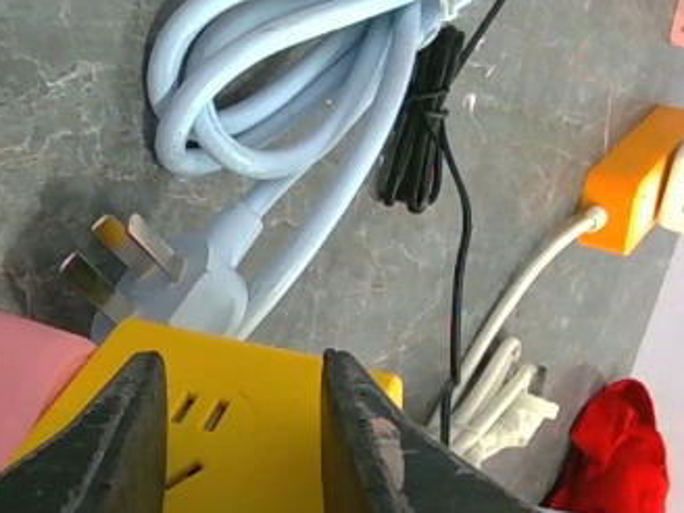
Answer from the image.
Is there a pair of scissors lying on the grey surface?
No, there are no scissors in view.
Tell me the distance between the camera and the point at x=609, y=236. Reply in plain English.
I'd say 55.8 cm.
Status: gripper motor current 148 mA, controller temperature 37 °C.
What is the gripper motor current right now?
The gripper motor current is 148 mA.
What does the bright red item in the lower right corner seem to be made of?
It seems to be made of soft fabric.
The yellow cube at x=240, y=478 vs the point at x=641, y=213, which is nearer the lens? Reply in plain English.
Closer: the yellow cube at x=240, y=478
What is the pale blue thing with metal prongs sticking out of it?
It is a power plug on the end of a thick cable.
